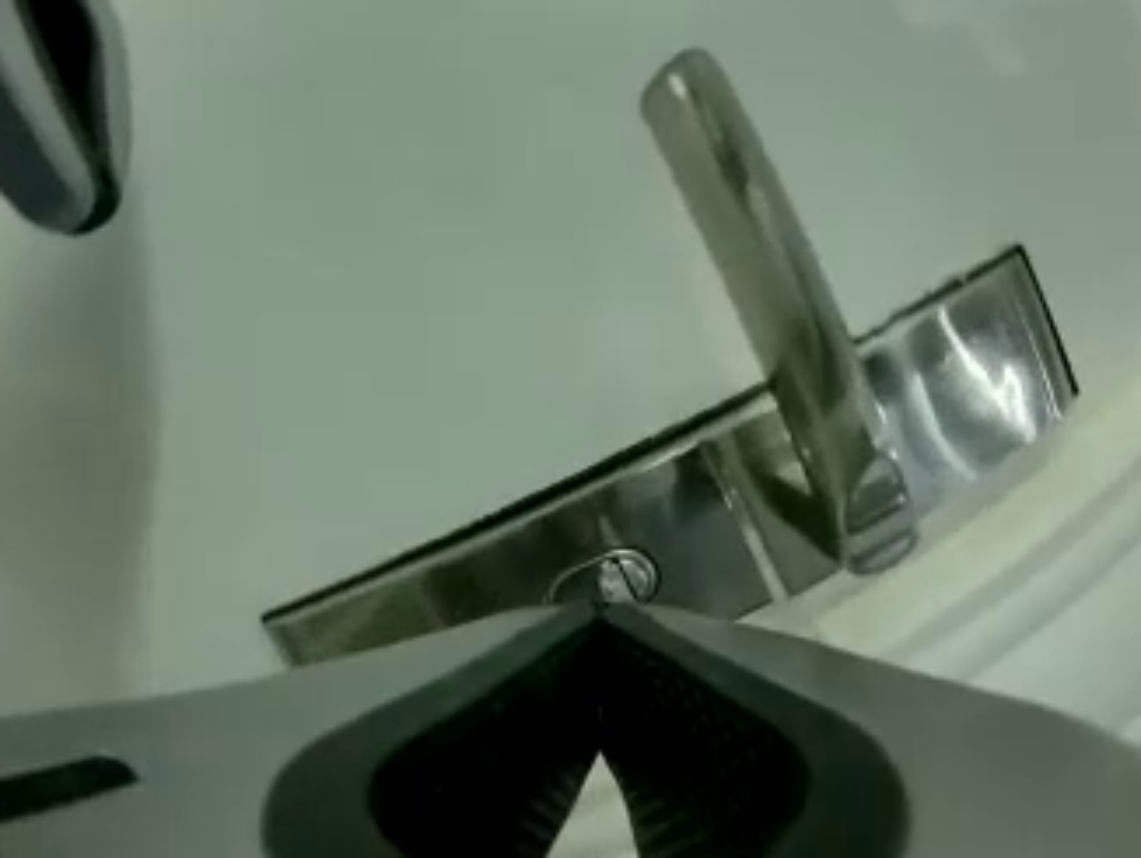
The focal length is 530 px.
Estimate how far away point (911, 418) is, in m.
0.168
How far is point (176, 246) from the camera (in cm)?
17.9
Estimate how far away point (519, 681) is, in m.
0.081
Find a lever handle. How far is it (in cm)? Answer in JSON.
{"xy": [754, 264], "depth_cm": 11.1}
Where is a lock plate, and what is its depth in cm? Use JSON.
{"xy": [988, 362], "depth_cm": 17.0}
